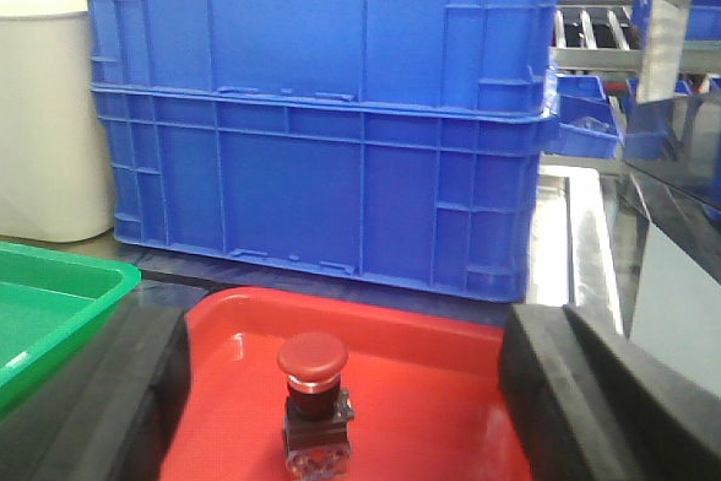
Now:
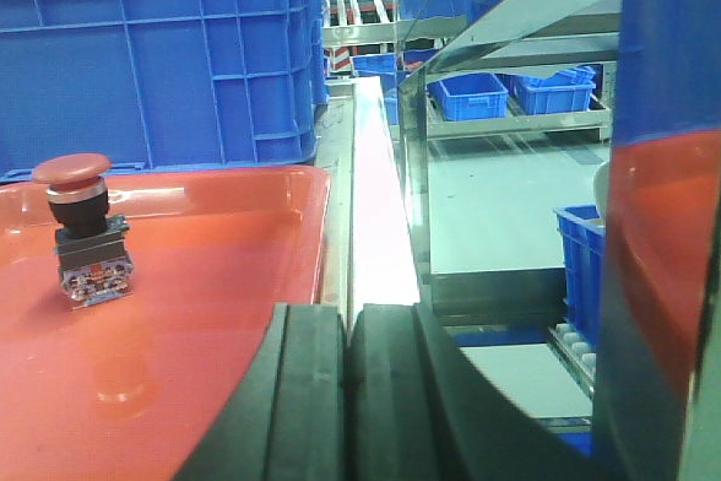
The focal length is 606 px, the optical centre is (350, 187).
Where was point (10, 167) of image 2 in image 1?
[236, 246]
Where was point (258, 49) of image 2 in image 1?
[488, 185]
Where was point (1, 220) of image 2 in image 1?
[229, 325]
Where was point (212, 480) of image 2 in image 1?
on the gripper
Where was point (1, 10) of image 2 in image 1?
[254, 113]
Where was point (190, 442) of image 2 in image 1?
out of view
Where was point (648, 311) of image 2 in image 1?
out of view
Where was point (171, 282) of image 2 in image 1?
[382, 469]
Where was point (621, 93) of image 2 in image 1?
out of view
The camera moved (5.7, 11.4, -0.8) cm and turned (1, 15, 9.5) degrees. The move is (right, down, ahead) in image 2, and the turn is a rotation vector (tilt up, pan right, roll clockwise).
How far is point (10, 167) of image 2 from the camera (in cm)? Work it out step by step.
Same point in image 1: (236, 246)
Lens distortion: small
Corrected for the turn = (236, 246) rotated by (-1, -15, -9.5) degrees = (73, 296)
Shift in y = 296 - 167 = 129 px
Pixels from centre = 296 - 187 = 109 px
Depth = (focal length * move down - pixels from centre * move ahead) / shift = (606 * 11.4 - 109 * (-0.8)) / 129 = (6908.4 - (-87.2)) / 129 = 6995.6 / 129 = 54.2 cm
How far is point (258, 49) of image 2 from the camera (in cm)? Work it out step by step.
Same point in image 1: (488, 185)
Lens distortion: small
Corrected for the turn = (488, 185) rotated by (-1, -15, -9.5) degrees = (326, 186)
Shift in y = 186 - 49 = 137 px
Pixels from centre = 186 - 187 = -1 px
Depth = (focal length * move down - pixels from centre * move ahead) / shift = (606 * 11.4 - (-1) * (-0.8)) / 137 = (6908.4 - 0.8) / 137 = 6907.6 / 137 = 50.4 cm
